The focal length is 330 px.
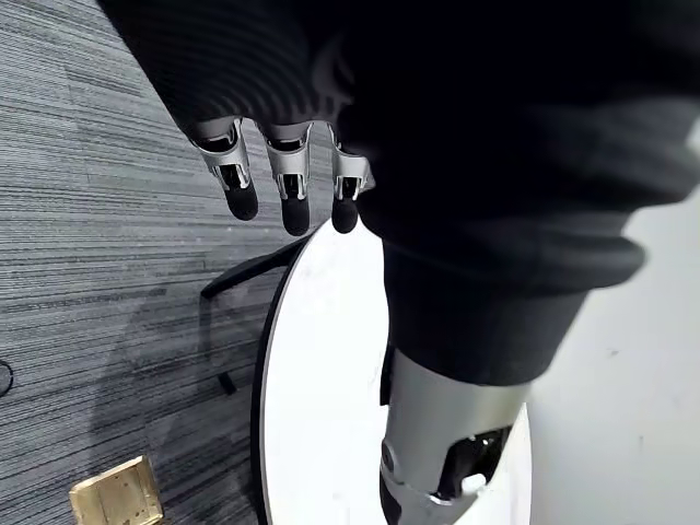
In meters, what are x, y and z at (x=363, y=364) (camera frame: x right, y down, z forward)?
(0.005, 0.106, 0.388)

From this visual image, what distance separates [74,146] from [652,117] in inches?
31.25

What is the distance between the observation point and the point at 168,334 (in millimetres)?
633

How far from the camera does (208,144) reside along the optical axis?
5.26 inches

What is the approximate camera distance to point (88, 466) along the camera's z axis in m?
0.511

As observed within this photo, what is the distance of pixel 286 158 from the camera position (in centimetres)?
16.7

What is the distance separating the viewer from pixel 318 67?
0.209ft

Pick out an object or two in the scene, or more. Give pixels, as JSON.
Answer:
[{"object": "gold block", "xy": [118, 496]}]

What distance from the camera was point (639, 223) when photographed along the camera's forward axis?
2.340 ft

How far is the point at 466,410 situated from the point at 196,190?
0.787 m

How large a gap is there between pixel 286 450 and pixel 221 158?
0.258 meters

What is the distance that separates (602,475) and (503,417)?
1010 mm

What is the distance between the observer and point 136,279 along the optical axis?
2.016 ft

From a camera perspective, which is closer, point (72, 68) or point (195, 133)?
point (195, 133)

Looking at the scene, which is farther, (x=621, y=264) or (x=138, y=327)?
(x=138, y=327)

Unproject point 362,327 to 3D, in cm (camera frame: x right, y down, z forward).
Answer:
(0.4, 6.5, 40.1)

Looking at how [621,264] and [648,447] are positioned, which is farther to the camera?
[648,447]

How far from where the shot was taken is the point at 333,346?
35.7 centimetres
